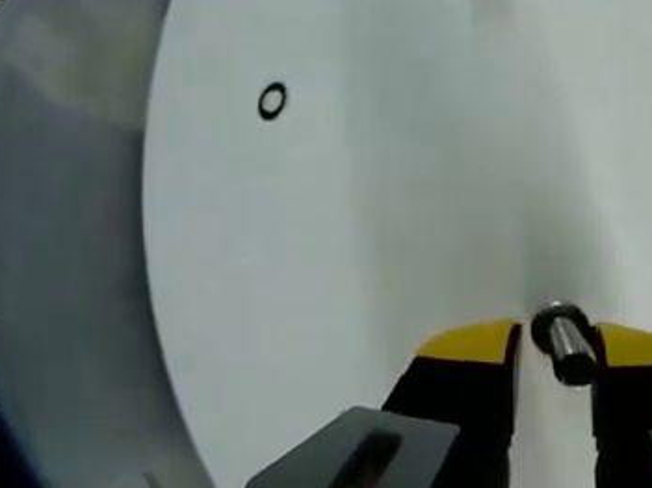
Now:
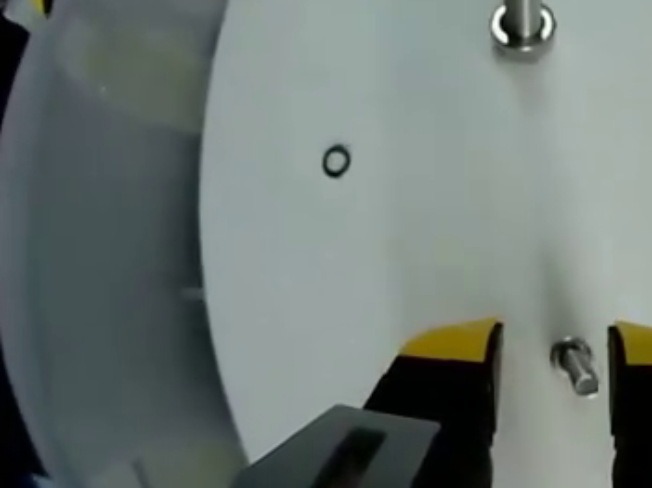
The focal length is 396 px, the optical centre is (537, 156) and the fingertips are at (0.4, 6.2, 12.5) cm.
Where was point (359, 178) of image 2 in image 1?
[300, 117]
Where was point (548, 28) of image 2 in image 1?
out of view
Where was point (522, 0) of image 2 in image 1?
out of view
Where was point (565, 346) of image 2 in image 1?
[552, 313]
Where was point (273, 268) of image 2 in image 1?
[212, 236]
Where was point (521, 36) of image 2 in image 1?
out of view
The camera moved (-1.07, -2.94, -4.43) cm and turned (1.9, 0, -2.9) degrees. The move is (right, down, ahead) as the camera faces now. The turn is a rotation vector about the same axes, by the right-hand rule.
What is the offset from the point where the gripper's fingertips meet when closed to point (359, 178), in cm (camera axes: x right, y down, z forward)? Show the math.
Same point in image 1: (300, 117)
Lens distortion: too large to triangulate
Depth ≈ 19.6 cm
Right of the camera ≈ -9.5 cm
Down from the camera ≈ 1.2 cm
Offset = (right, down, depth) − fingertips = (-9.5, 1.2, 19.6) − (0.4, 6.2, 12.5) = (-9.9, -5.0, 7.1) cm
Between the fingers? no
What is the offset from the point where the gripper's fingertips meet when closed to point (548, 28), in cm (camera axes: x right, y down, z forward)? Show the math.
Same point in image 1: out of view, so can't triangulate
Depth ≈ 20.6 cm
Right of the camera ≈ 0.6 cm
Down from the camera ≈ -6.9 cm
Offset = (right, down, depth) − fingertips = (0.6, -6.9, 20.6) − (0.4, 6.2, 12.5) = (0.2, -13.1, 8.1) cm
Between the fingers? no
